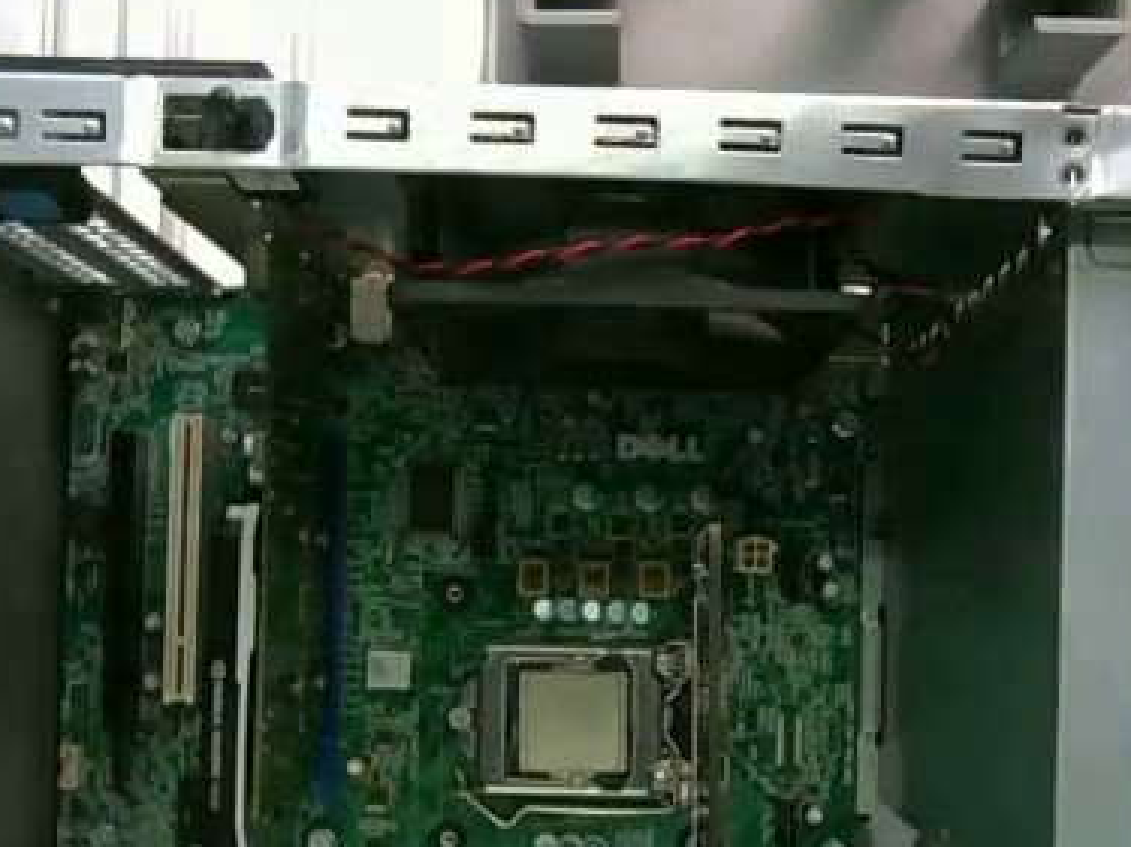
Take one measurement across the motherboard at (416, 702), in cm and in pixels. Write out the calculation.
Actual size ≈ 24.3 cm
Edge pixels: (64, 690), (857, 719)
Size in the image = √((857 - 64)² + (719 - 690)²) = 794 px
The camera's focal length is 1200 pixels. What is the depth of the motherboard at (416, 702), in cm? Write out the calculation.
Depth = focal length · actual size / size in the image = 1200 · 24.3 / 794 = 36.7 cm
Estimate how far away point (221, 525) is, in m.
0.301
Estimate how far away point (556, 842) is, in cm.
36.8
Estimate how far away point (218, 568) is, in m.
0.298
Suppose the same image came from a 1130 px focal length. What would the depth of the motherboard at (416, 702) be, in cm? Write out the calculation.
Depth = focal length · actual size / size in the image = 1130 · 24.3 / 794 = 34.6 cm
